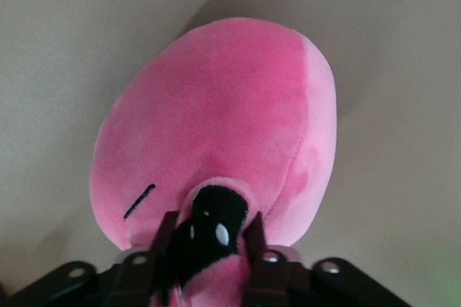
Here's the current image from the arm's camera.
[request] How much should the hand move in the plane at right angles to the fingers to point right at the pink toy seen at column 220, row 133?
[reply] Right 0.4 cm / up 4.7 cm
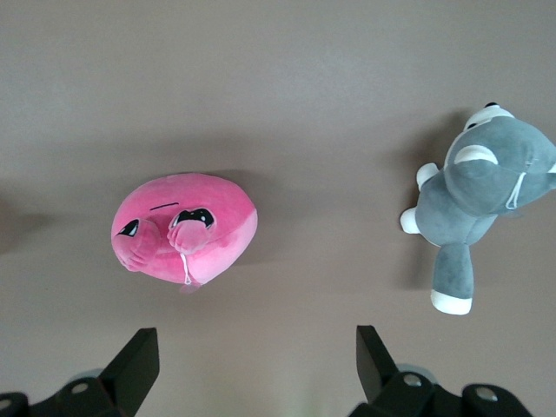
[request] How much should the hand move in the plane at right angles to the fingers to point right at the plush seen at column 182, row 228?
[reply] Left 8.4 cm / up 2.2 cm
